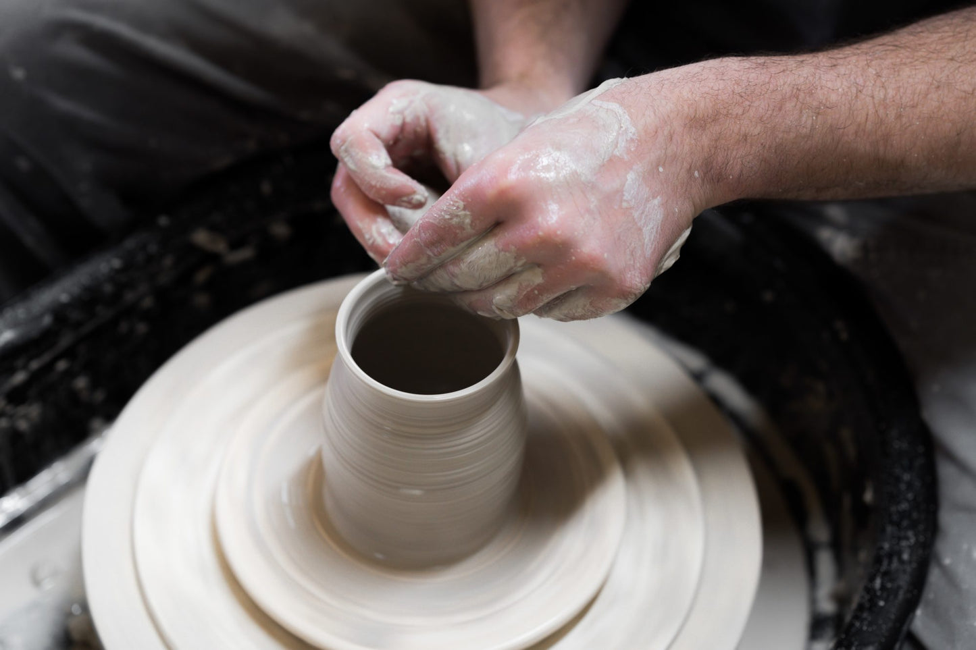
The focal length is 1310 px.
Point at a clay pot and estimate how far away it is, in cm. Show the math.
Location: (419, 426)
Endpoints: (413, 289), (425, 564)
Apparent span = sqrt((425 - 413)^2 + (564 - 289)^2) = 275 px
Real span ≈ 11.5 cm
Distance = focal length * real span / apparent span = 1310 * 11.5 / 275 = 54.8 cm
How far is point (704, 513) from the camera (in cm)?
60.7
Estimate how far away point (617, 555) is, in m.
0.585
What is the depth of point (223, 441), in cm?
61.3
